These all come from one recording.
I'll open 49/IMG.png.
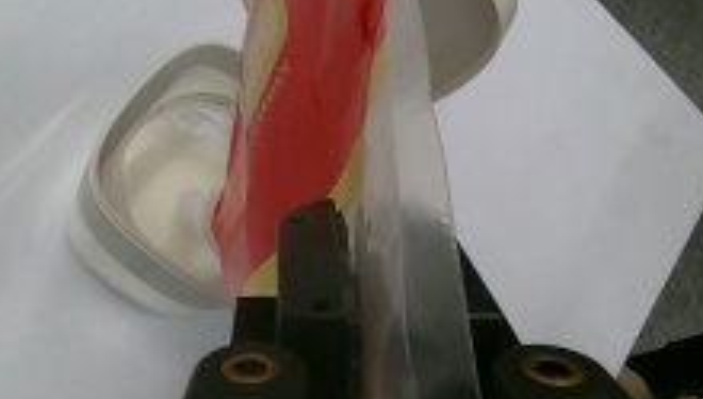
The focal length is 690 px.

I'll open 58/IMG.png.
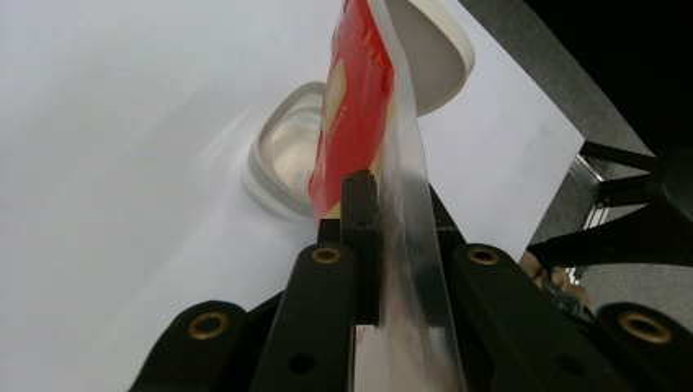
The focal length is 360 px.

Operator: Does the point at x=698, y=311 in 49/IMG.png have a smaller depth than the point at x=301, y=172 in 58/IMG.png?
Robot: nope
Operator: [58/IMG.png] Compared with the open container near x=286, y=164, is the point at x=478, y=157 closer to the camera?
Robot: nope
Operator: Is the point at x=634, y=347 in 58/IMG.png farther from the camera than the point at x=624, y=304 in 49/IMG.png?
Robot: nope
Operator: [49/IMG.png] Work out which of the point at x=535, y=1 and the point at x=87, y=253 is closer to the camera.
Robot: point at x=87, y=253
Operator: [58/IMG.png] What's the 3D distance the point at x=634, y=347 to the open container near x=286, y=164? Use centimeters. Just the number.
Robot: 28.1
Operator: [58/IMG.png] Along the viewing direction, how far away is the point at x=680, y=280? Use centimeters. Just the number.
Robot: 148.4
